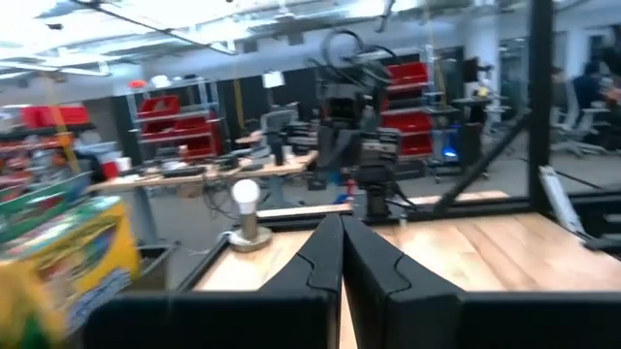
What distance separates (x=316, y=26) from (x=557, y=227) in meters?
4.531

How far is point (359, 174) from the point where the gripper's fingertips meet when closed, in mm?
627

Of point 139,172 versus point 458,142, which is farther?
point 458,142

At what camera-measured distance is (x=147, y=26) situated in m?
4.296

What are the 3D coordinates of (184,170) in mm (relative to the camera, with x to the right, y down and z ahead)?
(-942, -53, 2301)

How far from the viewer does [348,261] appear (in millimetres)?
86

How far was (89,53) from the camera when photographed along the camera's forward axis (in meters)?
4.579

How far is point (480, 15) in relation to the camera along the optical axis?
4.137m

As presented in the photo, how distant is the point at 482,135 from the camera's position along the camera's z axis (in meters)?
3.427

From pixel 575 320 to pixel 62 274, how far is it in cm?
21.6

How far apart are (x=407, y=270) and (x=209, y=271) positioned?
64.2cm

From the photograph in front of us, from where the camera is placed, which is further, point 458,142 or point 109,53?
point 109,53

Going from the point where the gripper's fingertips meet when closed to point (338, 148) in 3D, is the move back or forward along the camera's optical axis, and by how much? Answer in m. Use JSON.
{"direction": "forward", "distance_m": 0.365}

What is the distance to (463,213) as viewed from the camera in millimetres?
744

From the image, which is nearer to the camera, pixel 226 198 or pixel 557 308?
pixel 557 308

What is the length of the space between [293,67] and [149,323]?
4.836m

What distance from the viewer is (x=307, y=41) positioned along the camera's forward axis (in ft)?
15.014

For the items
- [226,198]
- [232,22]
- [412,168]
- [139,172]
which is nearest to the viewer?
[139,172]

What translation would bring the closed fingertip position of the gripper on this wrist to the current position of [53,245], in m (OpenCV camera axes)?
(-0.148, 0.017, 0.055)

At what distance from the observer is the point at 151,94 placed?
15.221ft

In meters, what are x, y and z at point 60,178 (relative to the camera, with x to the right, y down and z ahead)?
(-1.936, 0.011, 2.381)

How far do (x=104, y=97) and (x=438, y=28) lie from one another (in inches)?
191.99

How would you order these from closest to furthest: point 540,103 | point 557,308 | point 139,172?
point 557,308, point 540,103, point 139,172

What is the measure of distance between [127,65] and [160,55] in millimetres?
536

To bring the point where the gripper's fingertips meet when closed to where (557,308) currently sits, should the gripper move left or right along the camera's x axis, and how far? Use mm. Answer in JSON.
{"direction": "right", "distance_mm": 17}

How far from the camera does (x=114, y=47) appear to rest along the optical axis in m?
4.579

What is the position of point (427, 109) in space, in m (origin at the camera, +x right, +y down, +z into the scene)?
(1.338, -0.801, 3.669)
